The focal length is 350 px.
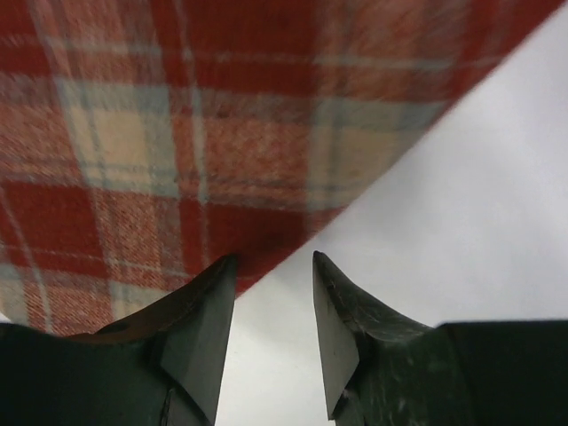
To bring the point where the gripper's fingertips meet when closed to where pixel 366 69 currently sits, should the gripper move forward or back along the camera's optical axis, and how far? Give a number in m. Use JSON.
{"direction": "back", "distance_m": 0.024}

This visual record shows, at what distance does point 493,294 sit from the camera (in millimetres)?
177

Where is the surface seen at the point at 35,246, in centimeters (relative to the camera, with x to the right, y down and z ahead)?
(-12.6, 1.5, 17.0)

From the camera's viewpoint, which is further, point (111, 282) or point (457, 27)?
point (111, 282)

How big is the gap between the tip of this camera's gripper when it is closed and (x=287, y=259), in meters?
0.019

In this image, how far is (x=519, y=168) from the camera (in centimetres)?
14.2

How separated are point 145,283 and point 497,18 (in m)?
0.185

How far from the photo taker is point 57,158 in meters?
0.148

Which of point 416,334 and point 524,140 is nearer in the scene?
point 416,334

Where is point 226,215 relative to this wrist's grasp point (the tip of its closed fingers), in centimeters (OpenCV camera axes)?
(-2.2, -2.0, 0.7)

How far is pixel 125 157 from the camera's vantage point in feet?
0.479

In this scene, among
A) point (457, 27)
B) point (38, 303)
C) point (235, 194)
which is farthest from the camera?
point (38, 303)

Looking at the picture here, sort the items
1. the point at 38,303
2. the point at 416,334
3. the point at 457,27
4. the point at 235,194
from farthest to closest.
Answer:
the point at 38,303
the point at 235,194
the point at 457,27
the point at 416,334

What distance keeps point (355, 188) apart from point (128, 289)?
12.6cm

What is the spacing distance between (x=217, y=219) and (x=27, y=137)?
8.7cm

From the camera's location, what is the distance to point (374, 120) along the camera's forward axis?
134mm

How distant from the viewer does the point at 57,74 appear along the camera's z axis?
13.2cm

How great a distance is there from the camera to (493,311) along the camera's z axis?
0.183 m

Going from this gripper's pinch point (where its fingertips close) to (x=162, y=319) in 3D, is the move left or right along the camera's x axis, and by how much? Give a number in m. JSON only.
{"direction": "left", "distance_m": 0.024}

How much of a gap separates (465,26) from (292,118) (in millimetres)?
67

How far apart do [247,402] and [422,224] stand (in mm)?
164

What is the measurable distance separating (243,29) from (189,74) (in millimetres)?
26

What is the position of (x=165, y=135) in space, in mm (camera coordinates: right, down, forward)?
(-50, -33, 140)

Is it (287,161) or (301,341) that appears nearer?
(287,161)

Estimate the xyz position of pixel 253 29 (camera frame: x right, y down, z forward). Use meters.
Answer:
(-0.012, -0.066, 0.120)

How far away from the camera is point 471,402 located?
0.028 metres

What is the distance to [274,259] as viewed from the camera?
0.549 feet
